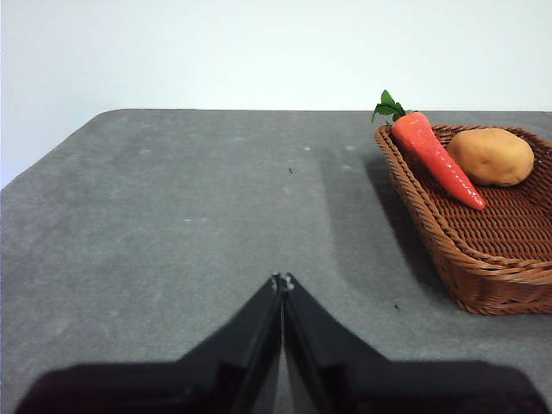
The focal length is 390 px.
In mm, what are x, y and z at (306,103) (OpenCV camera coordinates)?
(45, -195, 730)

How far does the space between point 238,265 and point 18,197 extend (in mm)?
270

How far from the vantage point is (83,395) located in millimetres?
52

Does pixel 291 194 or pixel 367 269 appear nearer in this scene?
pixel 367 269

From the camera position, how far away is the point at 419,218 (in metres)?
0.299

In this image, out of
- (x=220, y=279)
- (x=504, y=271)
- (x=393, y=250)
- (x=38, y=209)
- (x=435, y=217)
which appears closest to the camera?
(x=504, y=271)

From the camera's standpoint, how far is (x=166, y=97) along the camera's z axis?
2.346ft

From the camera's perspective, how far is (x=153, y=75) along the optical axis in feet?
2.286

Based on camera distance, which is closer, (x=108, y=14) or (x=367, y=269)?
(x=367, y=269)

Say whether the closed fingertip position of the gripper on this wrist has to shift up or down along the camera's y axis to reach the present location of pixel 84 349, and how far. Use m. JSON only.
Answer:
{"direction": "down", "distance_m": 0.065}

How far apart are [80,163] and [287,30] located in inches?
15.76

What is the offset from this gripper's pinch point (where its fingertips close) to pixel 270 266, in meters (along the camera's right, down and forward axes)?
(-0.010, 0.023, 0.200)

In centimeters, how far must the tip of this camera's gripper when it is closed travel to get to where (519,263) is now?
18.1

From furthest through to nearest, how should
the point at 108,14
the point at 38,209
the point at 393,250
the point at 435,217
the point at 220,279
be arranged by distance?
the point at 108,14, the point at 38,209, the point at 393,250, the point at 220,279, the point at 435,217

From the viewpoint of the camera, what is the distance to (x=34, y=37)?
662 millimetres

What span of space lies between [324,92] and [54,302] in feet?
1.876

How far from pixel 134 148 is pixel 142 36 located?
0.240 m

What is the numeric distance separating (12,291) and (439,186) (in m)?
0.412

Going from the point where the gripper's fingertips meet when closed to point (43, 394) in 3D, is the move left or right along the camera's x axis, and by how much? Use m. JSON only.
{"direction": "left", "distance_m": 0.032}

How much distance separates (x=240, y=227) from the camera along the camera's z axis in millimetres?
383

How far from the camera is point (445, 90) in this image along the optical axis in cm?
73.2

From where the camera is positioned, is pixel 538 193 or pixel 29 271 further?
pixel 538 193

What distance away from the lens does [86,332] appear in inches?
10.50

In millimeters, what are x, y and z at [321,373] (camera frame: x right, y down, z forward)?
(7, 30, 70)

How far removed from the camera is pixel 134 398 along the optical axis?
0.052 metres

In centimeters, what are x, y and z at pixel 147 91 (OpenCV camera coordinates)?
(-24.5, -20.9, 71.0)

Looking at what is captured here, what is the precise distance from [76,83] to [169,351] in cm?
61.8
